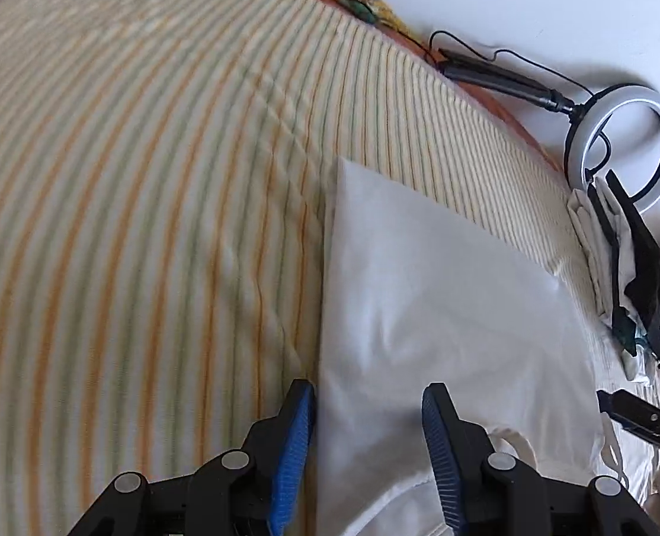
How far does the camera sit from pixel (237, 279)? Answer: 5.1 in
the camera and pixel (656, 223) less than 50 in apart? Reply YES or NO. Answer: YES
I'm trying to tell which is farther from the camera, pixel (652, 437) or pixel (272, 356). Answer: pixel (652, 437)
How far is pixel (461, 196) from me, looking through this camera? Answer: 9.3 in
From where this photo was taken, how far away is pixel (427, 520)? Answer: 4.0 in
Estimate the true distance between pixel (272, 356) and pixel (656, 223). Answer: 36.6 in
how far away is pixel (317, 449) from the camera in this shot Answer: 4.3 in
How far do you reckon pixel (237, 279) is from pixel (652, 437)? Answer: 11.6 in
